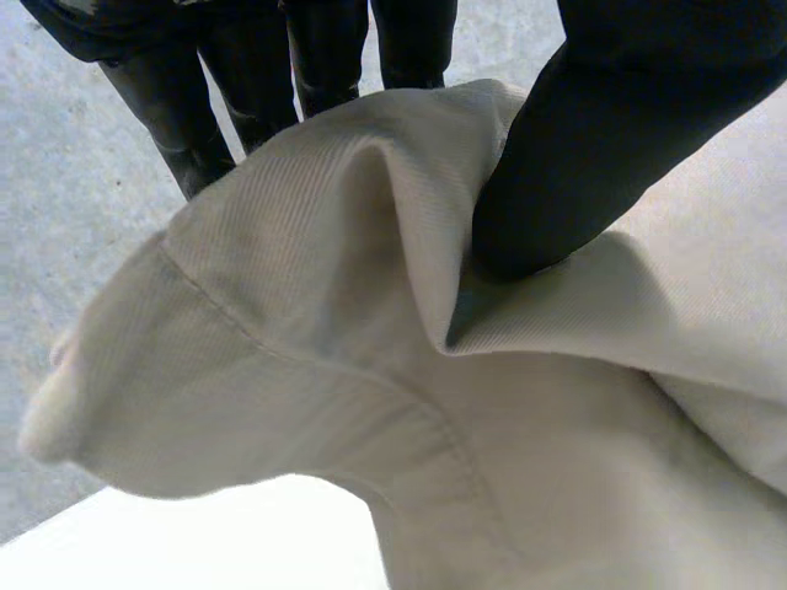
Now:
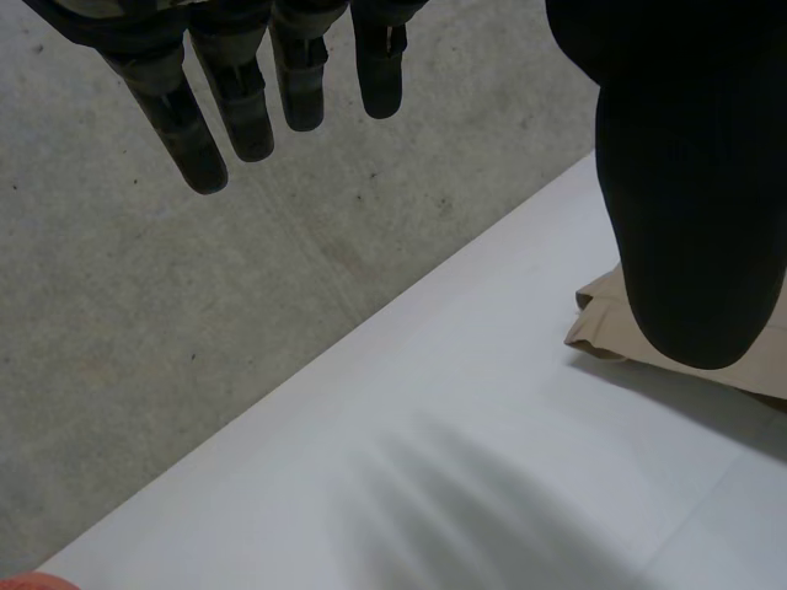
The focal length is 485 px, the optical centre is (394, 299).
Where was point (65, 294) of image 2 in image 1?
[18, 291]
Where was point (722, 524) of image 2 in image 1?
out of view
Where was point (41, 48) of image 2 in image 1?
[39, 26]
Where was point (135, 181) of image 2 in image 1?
[119, 182]
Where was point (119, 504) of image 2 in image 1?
[36, 525]
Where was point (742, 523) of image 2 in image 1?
out of view
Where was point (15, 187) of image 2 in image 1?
out of view
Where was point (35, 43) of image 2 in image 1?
[33, 19]
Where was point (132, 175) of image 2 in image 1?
[116, 175]
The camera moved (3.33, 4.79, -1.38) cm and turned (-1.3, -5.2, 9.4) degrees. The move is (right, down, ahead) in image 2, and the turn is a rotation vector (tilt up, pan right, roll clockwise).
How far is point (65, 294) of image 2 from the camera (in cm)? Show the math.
In image 1: (18, 291)
Lens distortion: small
With the camera's turn undone = (18, 291) rotated by (1.3, 5.2, -9.4) degrees = (87, 335)
Shift in y = 335 - 294 = 41 px
Pixels from centre = 335 - 299 = 36 px
Depth = (focal length * move down - pixels from centre * move ahead) / shift = (485 * 4.79 - 36 * (-1.38)) / 41 = (2323.15 - (-49.68)) / 41 = 2372.83 / 41 = 57.9 cm
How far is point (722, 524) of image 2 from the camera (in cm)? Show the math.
In image 1: out of view, so can't triangulate
Depth ~ 17.8 cm
